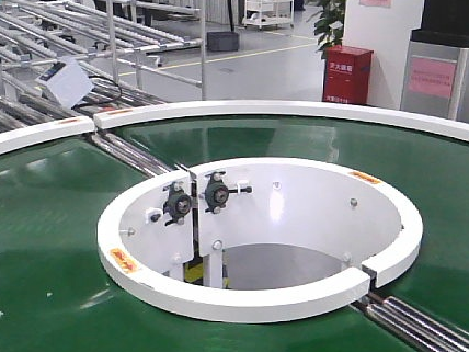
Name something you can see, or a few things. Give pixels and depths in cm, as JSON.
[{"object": "black water dispenser", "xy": [452, 68], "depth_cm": 324.9}, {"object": "white control box", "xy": [69, 82], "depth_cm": 204.5}, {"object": "green circular conveyor belt", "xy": [3, 305], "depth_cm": 88.3}]
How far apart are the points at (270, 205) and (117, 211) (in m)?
0.43
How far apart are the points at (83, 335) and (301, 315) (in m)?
0.33
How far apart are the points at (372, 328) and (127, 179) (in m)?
0.74
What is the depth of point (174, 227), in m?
1.27
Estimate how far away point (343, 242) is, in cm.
131.1
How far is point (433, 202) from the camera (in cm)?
122.1
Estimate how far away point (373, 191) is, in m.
1.20
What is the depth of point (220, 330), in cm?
80.9
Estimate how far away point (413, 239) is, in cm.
98.5
